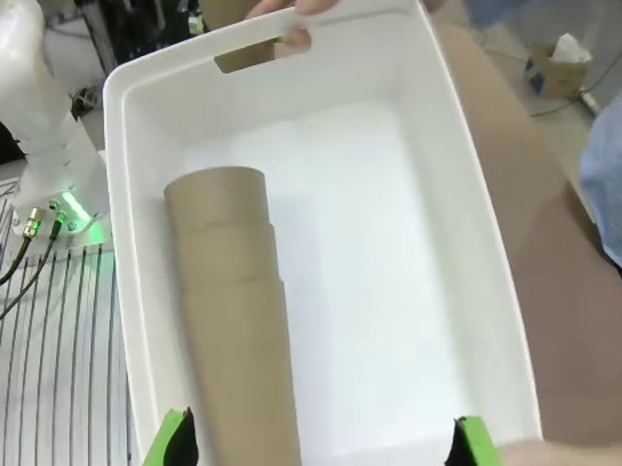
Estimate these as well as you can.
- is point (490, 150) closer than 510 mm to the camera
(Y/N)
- N
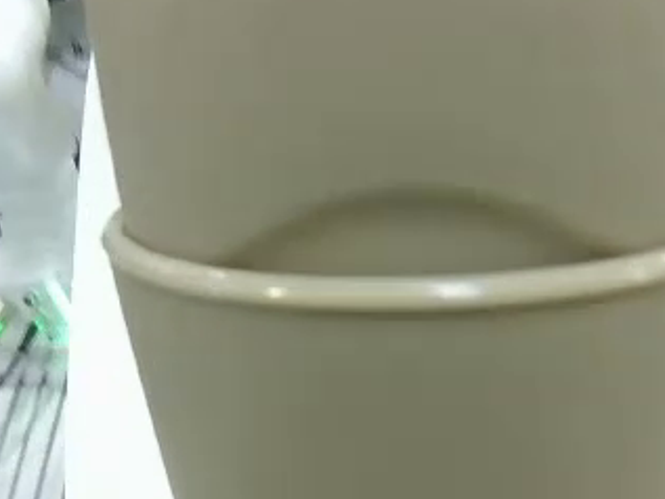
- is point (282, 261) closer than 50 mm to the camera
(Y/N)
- N
